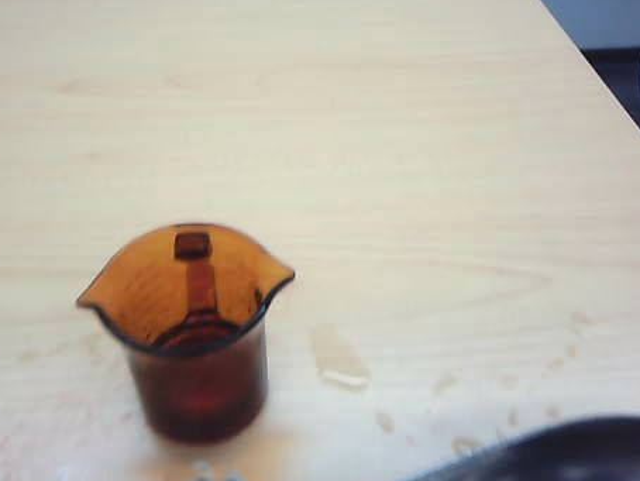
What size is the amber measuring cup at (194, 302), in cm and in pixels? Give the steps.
True span ≈ 7.7 cm
Endpoints: (152, 232), (259, 410)
Apparent span = √((259 − 152)² + (410 − 232)²) = 208 px
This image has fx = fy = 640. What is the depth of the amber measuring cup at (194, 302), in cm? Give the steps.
Distance from the camera = focal length × true span / apparent span = 640 × 7.7 / 208 = 23.7 cm
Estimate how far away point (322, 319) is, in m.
0.277
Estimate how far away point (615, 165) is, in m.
0.348
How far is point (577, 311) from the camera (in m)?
0.276
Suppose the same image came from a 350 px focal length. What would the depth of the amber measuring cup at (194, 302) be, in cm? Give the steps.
Distance from the camera = focal length × true span / apparent span = 350 × 7.7 / 208 = 13.0 cm
